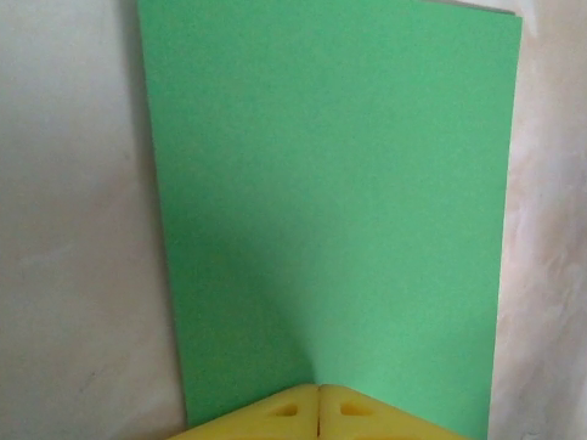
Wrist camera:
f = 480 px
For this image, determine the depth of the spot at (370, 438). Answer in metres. 0.070
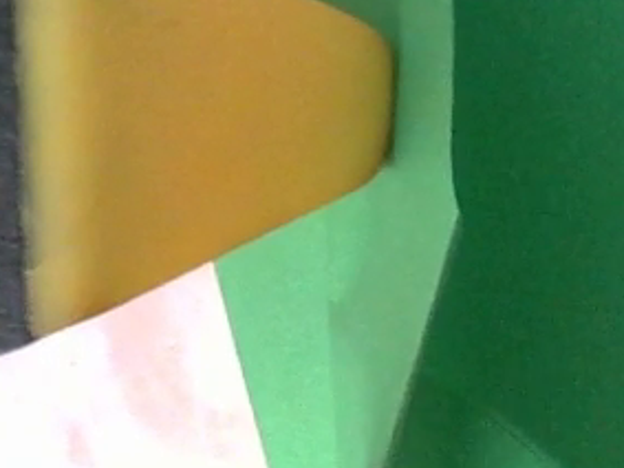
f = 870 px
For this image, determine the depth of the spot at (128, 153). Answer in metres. 0.068
